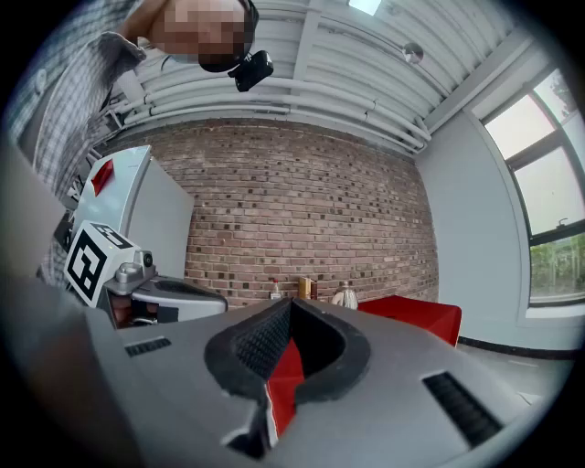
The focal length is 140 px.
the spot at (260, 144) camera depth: 1144 mm
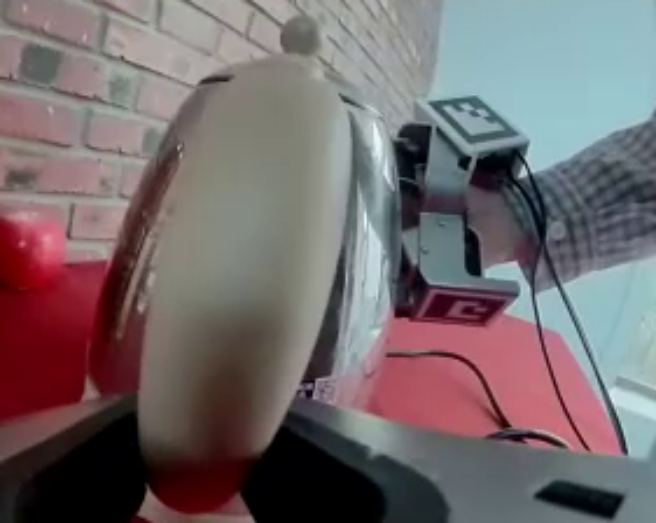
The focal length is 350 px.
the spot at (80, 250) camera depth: 360 mm
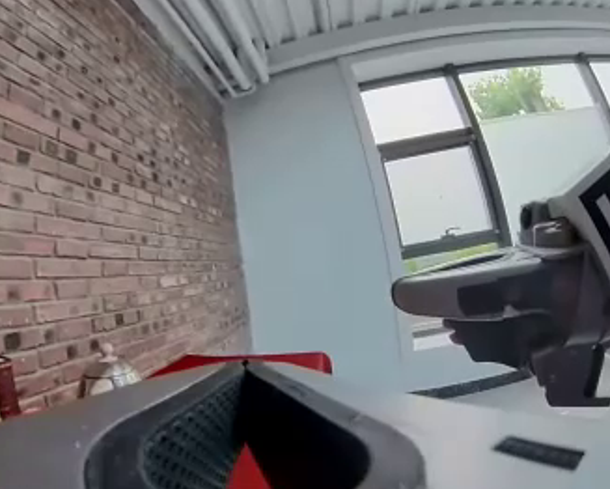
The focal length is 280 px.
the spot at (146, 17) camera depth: 1102 mm
